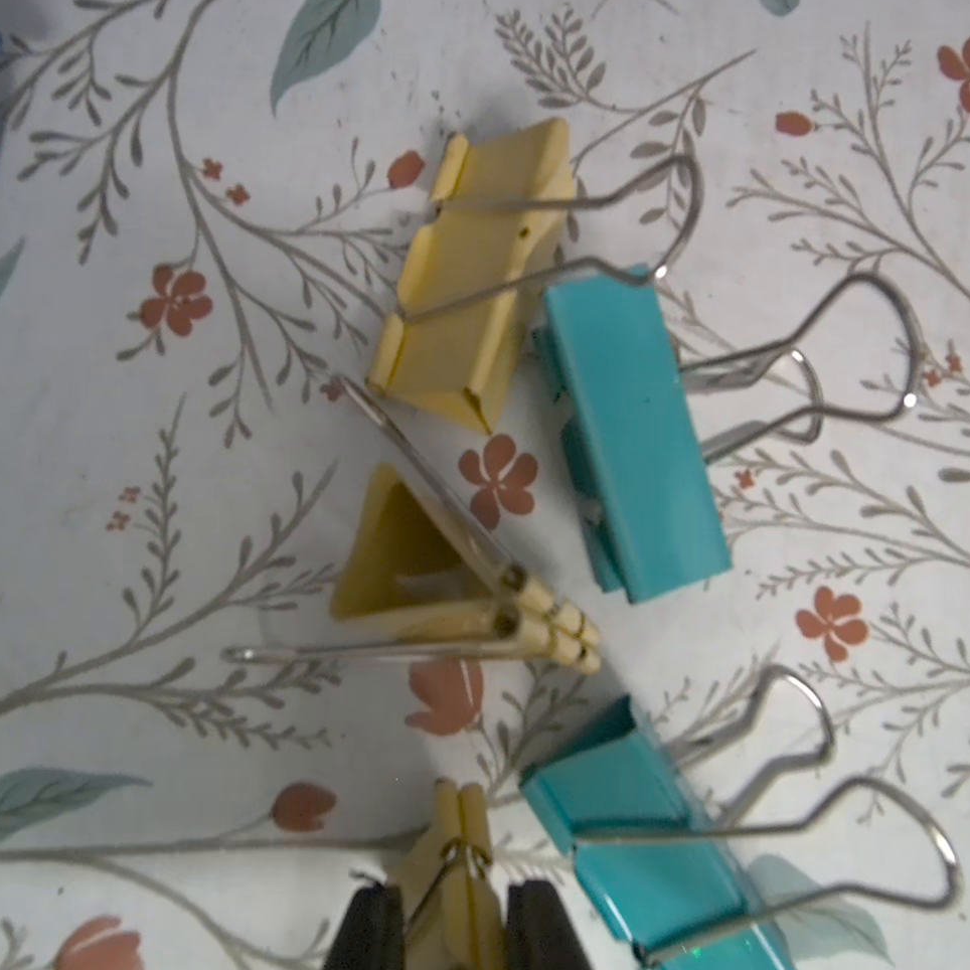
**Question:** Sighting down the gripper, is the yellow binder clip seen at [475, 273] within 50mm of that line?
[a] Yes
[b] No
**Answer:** b

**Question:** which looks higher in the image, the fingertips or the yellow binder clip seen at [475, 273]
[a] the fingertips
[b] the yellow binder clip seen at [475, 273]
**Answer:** b

